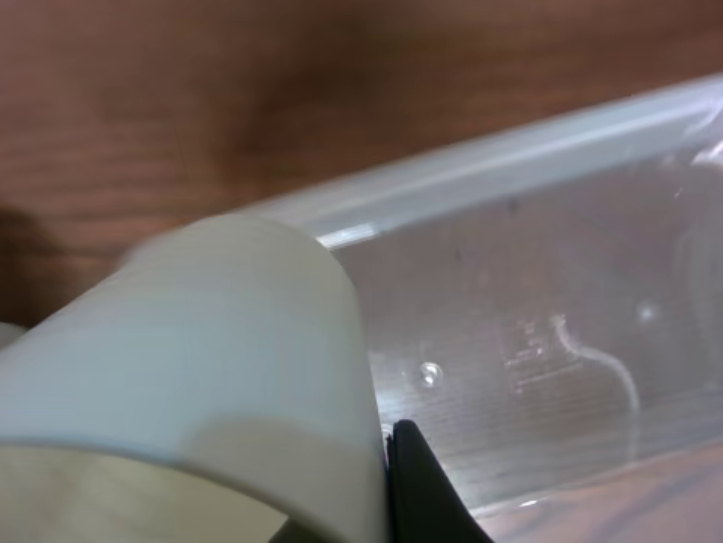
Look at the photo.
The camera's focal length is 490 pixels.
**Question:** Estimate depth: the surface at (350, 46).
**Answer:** The depth is 0.243 m.

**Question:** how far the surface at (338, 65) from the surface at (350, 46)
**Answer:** Just about 0.011 m.

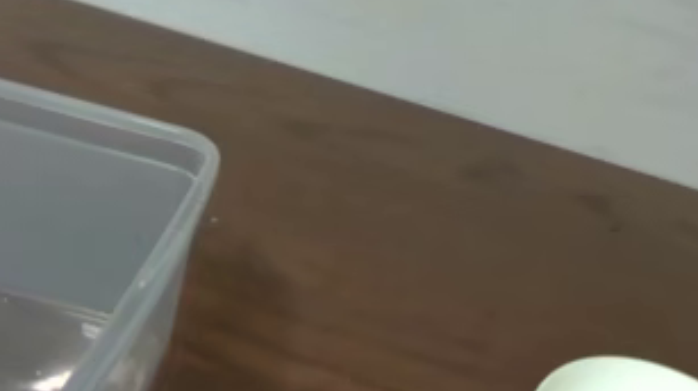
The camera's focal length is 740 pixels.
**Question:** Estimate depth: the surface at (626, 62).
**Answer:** The depth is 0.565 m.

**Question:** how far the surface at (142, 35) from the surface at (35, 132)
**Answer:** Just about 0.328 m.

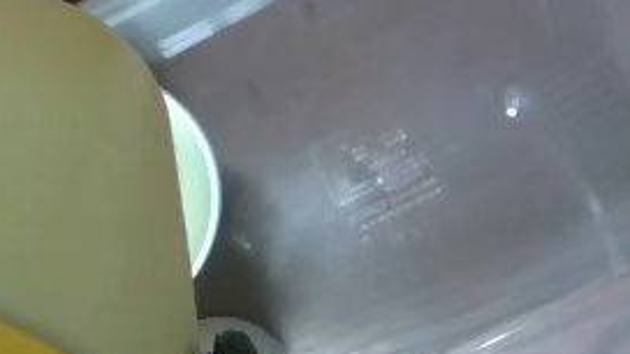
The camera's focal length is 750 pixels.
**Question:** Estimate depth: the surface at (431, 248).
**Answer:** The depth is 0.315 m.

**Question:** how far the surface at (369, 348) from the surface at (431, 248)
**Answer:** Just about 0.047 m.

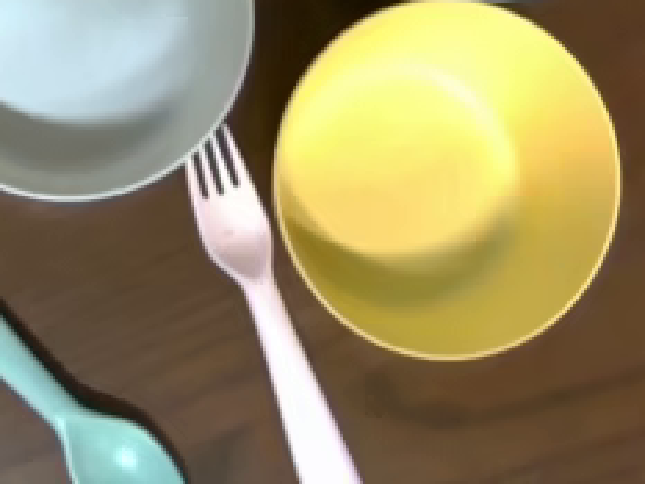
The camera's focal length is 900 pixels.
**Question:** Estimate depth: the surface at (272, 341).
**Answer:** The depth is 0.333 m.

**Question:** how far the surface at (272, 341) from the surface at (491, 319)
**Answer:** Just about 0.076 m.

